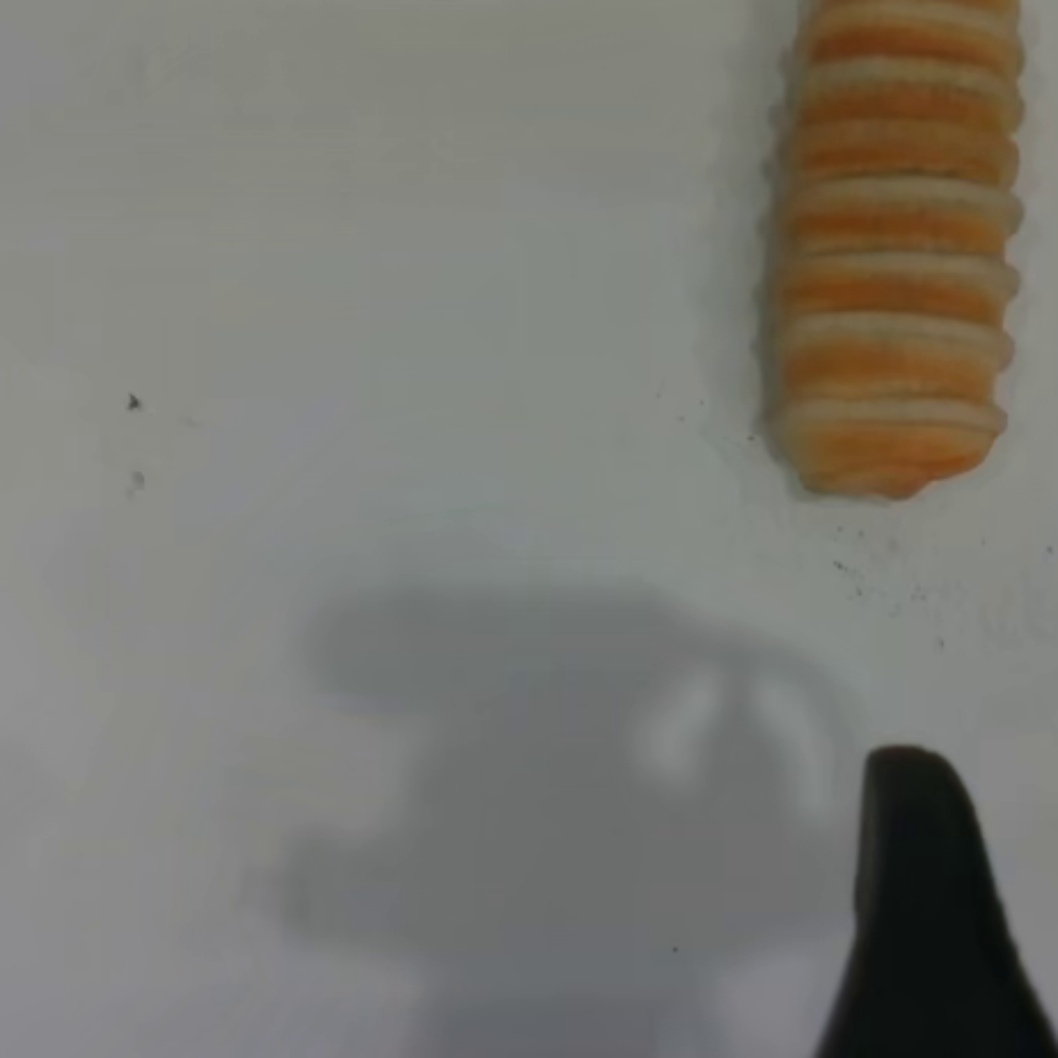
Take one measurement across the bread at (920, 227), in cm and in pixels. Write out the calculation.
Real span ≈ 5.8 cm
Endpoints: (771, 218), (1014, 234)
Span in the image = sqrt((1014 - 771)^2 + (234 - 218)^2) = 244 px
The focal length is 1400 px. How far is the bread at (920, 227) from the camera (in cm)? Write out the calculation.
Depth = focal length * real span / span in the image = 1400 * 5.8 / 244 = 33.3 cm
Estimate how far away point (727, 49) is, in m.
0.377
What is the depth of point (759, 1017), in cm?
33.9
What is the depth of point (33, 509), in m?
0.344
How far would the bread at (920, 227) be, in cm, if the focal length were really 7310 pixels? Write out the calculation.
Depth = focal length * real span / span in the image = 7310 * 5.8 / 244 = 173.8 cm
